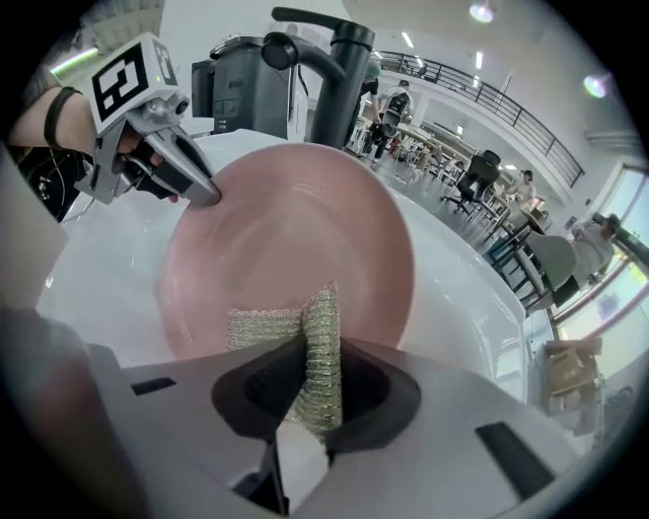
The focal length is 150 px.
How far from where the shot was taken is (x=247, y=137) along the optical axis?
0.905ft

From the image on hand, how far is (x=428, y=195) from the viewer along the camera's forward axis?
6.778ft

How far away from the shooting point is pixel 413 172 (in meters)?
3.017

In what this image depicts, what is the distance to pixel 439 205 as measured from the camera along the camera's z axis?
1.916 metres

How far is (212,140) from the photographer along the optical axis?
10.19 inches

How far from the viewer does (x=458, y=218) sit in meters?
1.849

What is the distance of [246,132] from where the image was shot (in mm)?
292

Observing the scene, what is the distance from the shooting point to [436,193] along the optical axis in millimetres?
2405

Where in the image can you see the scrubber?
(319, 340)
